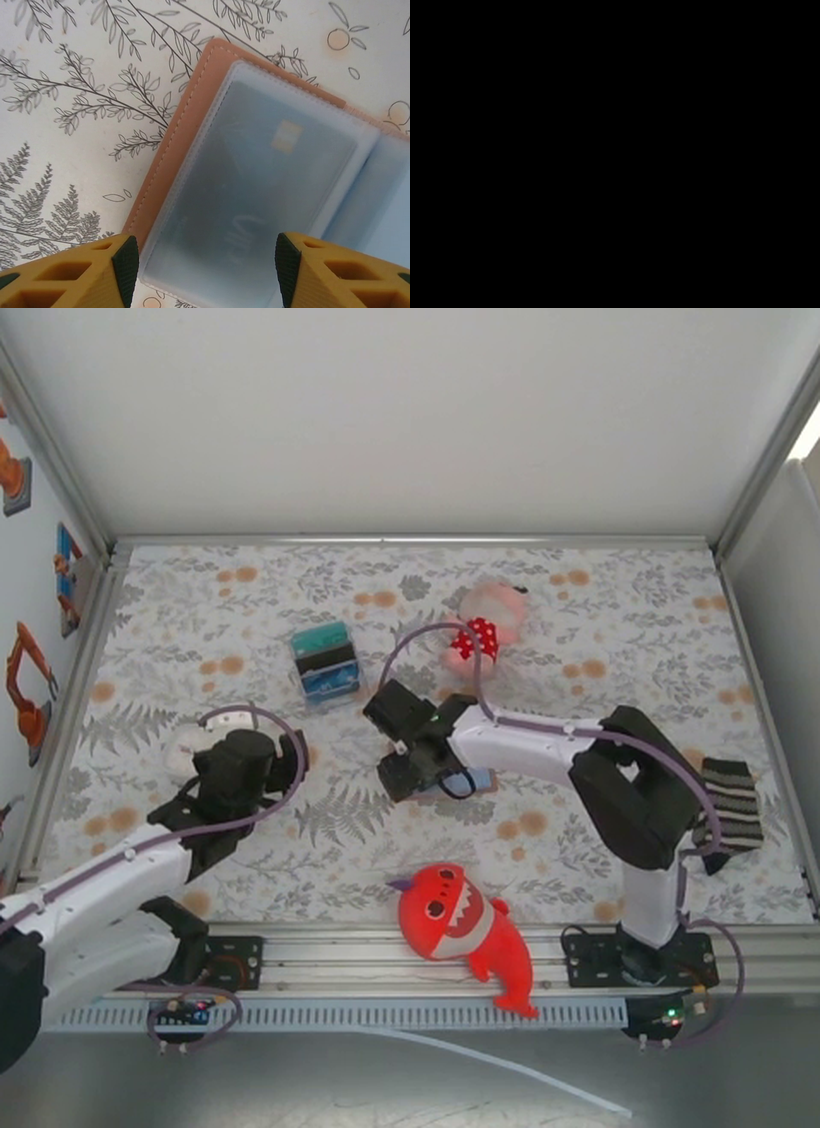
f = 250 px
- Gripper aimed at the credit card at (256, 166), within 2 in?
= yep
- side-to-side offset of the open card holder at (180, 144) from fingertips
(in inches) Just the number. Positive means right.
= -0.4
- How far ahead of your fingertips is the credit card at (256, 166), counting only the way the gripper faces in inches? Just the number.
= 0.6
- What's the image-vertical offset of the open card holder at (180, 144) from the gripper's line in the wrist camera in inches? Just the number. Positive means down.
= -1.2
- If the end effector travels 1.4 in straight along where it's pointed, does it stop short of the open card holder at (180, 144)?
= nope
